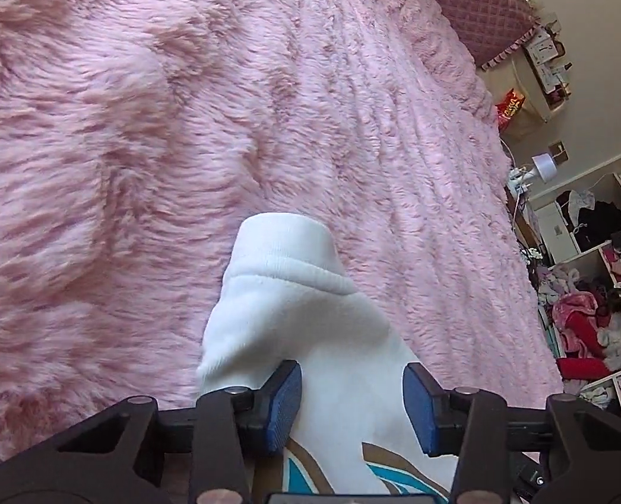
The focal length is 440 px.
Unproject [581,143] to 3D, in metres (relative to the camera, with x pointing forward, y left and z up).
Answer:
(2.273, -1.619, 0.676)

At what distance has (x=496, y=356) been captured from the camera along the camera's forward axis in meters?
0.426

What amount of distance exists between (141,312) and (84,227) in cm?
2.9

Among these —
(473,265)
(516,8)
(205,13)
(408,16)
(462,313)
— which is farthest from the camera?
(516,8)

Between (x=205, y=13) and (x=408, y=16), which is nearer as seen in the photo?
(x=205, y=13)

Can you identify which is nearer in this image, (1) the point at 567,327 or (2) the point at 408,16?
(2) the point at 408,16

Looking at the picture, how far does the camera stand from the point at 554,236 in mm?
2461

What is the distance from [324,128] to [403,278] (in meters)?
0.118

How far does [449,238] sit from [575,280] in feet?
7.515

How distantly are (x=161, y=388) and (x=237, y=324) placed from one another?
3.0 cm

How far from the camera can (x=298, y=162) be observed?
0.246 m

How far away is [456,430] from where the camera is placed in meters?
0.091

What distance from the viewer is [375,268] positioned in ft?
0.892

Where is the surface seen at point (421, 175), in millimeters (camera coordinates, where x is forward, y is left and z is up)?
(495, -126, 88)

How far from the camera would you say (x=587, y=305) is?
2.068 meters

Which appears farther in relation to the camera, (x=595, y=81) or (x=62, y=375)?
(x=595, y=81)

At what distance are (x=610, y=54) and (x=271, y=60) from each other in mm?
2427

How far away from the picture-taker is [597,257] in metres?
2.205

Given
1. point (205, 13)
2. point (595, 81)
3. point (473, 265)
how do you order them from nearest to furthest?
1. point (205, 13)
2. point (473, 265)
3. point (595, 81)

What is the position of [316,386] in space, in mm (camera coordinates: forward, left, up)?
(136, -2, -43)

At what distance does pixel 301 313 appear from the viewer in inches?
5.47

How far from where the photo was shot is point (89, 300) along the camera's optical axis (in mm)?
105

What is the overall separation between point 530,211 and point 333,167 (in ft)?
5.165
